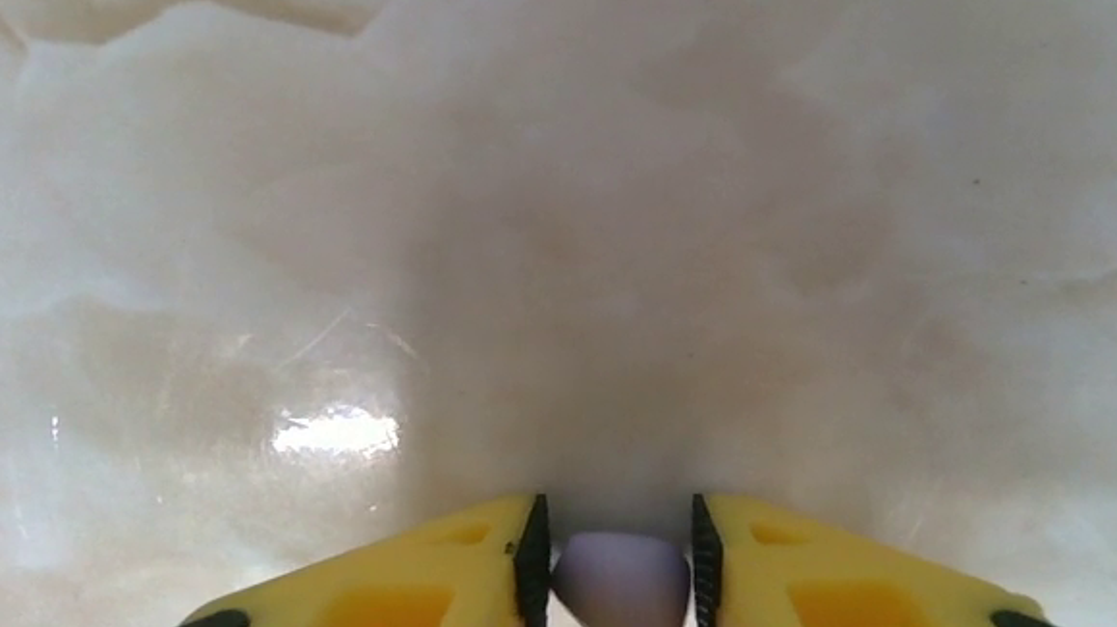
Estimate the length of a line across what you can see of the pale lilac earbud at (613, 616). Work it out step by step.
Real size: about 1.3 cm
Edges: (573, 616), (685, 616)
Size in pixels = 685 - 573 = 112 px
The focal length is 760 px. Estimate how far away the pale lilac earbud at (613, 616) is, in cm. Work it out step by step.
Depth = focal length * real size / size in pixels = 760 * 1.3 / 112 = 8.8 cm
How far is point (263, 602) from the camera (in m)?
0.065
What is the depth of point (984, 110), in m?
0.077
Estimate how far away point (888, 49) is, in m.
0.076
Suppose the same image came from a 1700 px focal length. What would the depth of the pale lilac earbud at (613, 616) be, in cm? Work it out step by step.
Depth = focal length * real size / size in pixels = 1700 * 1.3 / 112 = 19.7 cm
